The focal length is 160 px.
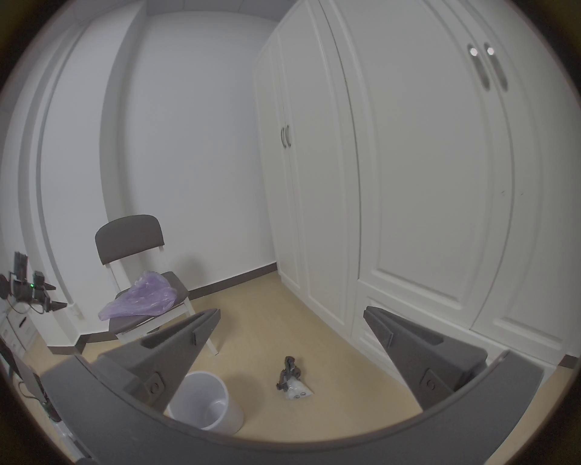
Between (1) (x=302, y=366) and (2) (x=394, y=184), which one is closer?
(2) (x=394, y=184)

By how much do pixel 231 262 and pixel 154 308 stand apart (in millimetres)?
869

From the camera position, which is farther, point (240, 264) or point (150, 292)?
point (240, 264)

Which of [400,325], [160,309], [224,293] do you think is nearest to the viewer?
[400,325]

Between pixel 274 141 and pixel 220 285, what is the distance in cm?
121.3

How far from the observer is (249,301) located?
113.8cm

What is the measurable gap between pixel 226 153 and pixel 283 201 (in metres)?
0.663

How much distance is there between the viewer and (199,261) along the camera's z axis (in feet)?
3.807

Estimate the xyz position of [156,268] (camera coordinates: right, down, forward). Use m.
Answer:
(-1.048, 0.271, 0.979)

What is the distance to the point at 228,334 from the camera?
32.72 inches

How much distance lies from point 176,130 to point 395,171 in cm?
136.3

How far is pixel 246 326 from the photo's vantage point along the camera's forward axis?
89.9 cm

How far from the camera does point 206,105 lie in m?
0.922

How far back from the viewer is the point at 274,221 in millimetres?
1114

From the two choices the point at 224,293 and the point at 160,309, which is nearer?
the point at 160,309

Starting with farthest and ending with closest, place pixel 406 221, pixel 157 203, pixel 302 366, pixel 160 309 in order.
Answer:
pixel 157 203, pixel 302 366, pixel 160 309, pixel 406 221

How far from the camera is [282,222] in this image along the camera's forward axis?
99.4 centimetres

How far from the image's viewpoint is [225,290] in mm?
1290

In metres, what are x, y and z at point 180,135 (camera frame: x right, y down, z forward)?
(-0.811, -0.720, 0.893)

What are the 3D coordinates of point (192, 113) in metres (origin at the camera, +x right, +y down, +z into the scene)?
(-0.747, -0.906, 0.887)

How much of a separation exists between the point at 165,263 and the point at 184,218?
384 mm

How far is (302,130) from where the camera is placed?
60.4 cm

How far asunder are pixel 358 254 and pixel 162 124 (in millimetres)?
1487
